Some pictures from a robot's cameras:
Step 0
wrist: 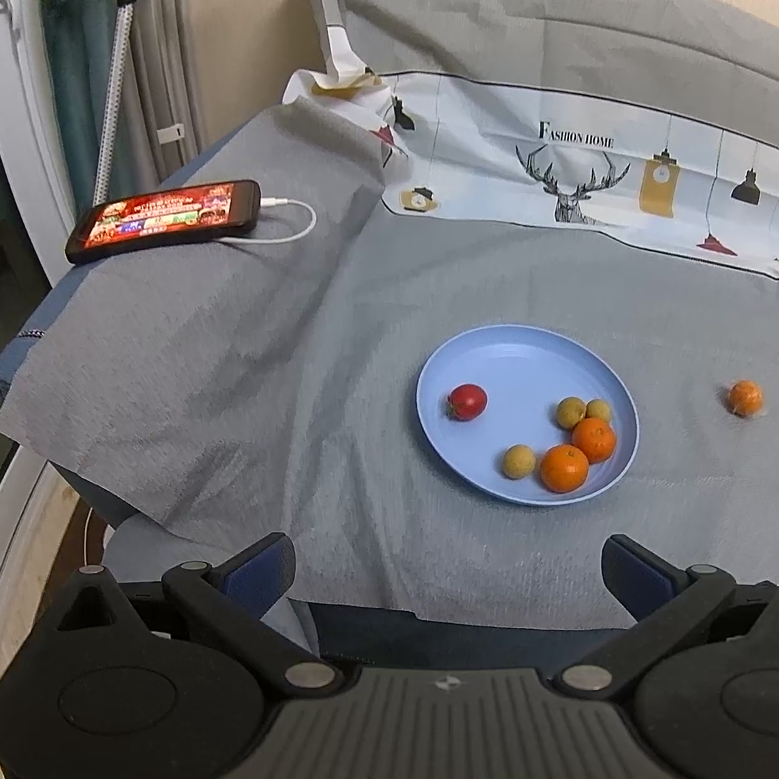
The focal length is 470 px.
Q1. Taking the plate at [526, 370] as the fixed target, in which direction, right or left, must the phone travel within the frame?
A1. Right

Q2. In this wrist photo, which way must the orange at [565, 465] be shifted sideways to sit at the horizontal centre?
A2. Left

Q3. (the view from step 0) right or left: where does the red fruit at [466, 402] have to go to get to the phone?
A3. Left

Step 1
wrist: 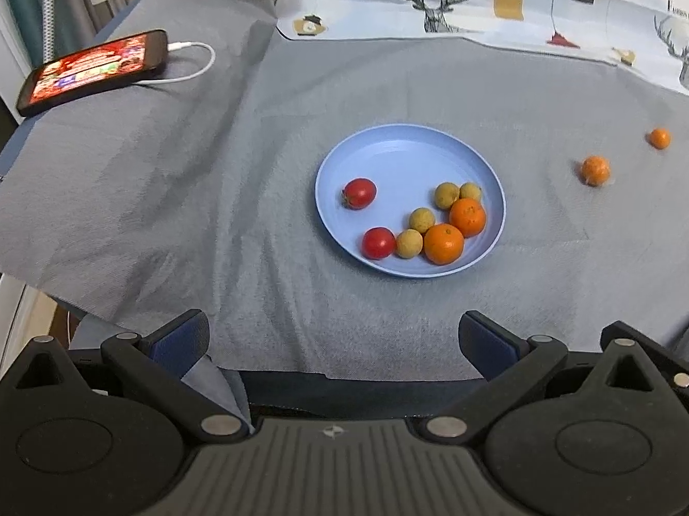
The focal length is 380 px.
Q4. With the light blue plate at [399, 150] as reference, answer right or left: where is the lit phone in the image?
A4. Left

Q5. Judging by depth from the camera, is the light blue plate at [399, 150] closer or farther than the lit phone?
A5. Farther

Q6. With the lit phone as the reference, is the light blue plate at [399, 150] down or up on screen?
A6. Down

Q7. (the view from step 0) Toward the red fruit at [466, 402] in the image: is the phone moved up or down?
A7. Down

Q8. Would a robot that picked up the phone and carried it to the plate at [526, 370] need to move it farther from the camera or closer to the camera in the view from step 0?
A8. Farther

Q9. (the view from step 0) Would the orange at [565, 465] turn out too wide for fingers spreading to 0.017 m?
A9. Yes

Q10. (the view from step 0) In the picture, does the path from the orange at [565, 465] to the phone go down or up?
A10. Up

